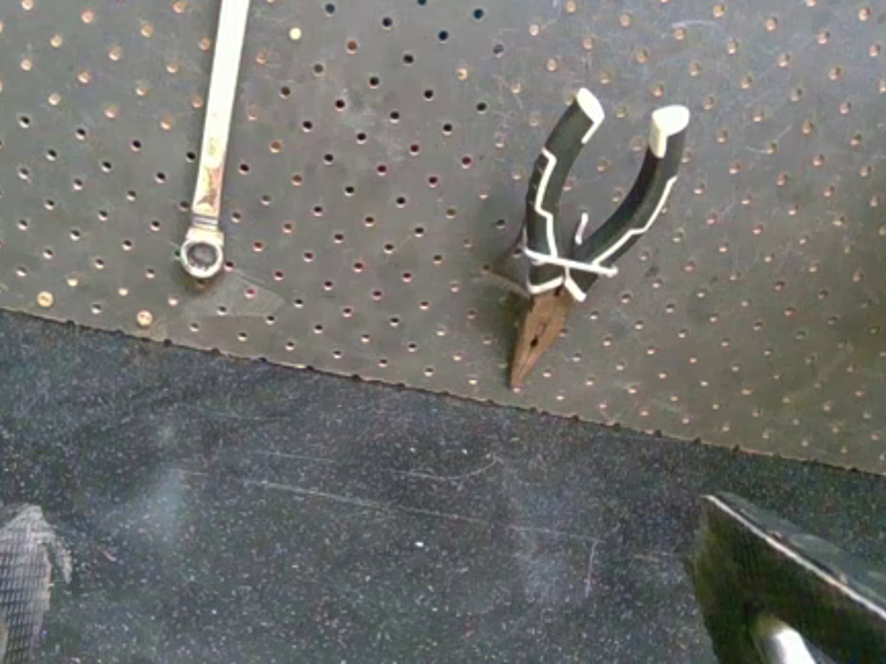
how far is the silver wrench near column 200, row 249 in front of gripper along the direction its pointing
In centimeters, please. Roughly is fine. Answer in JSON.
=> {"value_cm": 24}
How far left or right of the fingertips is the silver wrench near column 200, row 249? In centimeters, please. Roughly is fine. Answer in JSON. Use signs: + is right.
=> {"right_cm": -9}
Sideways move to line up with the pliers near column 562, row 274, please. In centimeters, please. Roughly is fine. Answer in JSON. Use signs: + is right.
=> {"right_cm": 8}
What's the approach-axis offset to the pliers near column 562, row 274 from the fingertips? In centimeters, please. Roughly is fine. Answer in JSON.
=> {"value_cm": 22}
